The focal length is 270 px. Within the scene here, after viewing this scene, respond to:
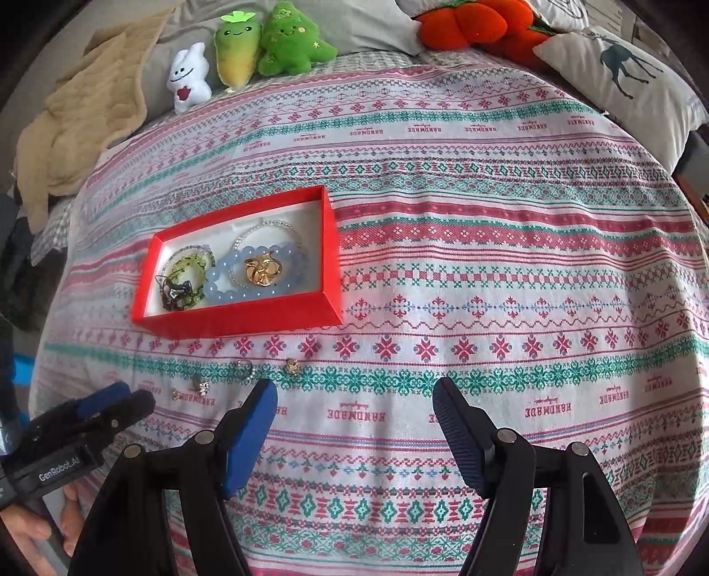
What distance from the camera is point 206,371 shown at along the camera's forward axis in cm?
20.6

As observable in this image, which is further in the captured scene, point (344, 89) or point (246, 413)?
point (344, 89)

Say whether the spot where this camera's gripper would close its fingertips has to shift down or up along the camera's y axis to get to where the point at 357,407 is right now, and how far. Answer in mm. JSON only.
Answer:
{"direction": "down", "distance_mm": 30}

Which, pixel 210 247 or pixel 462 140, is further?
pixel 462 140

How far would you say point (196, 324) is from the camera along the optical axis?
0.19m

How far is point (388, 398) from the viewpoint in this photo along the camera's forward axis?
7.12 inches

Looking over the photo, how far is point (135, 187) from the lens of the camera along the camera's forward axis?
33.5 cm

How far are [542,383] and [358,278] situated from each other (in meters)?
0.16

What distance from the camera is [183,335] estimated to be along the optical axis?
0.21 metres

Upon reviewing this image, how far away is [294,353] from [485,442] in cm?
15.7

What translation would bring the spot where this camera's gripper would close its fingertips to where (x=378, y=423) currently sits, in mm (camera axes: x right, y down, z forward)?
(14, 39, 45)

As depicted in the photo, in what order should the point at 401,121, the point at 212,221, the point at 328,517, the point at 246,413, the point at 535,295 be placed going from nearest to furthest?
the point at 246,413 < the point at 328,517 < the point at 535,295 < the point at 212,221 < the point at 401,121

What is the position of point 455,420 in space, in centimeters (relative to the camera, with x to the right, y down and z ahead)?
(3.5, 3.9, 8.7)

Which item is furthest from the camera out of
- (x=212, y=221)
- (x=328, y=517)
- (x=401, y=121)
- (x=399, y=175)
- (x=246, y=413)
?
(x=401, y=121)

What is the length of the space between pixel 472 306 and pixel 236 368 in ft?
0.62

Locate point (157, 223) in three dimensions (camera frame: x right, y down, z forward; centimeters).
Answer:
(-25.8, -11.5, 27.3)

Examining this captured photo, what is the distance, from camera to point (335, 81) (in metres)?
0.30

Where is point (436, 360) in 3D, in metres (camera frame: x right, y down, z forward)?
(0.057, 0.034, 0.186)

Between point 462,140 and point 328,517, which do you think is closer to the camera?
point 328,517

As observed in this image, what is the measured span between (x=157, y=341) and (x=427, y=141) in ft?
1.21

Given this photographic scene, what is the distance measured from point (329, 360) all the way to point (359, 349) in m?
0.02

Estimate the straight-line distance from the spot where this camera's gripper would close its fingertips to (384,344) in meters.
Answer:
0.07

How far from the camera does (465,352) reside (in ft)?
0.60

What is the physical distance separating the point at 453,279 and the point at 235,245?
0.18 metres

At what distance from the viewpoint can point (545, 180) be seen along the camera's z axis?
0.22 meters

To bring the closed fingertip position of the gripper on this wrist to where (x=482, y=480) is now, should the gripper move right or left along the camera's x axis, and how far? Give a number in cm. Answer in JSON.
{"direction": "right", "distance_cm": 3.5}

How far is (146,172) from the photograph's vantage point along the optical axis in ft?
1.10
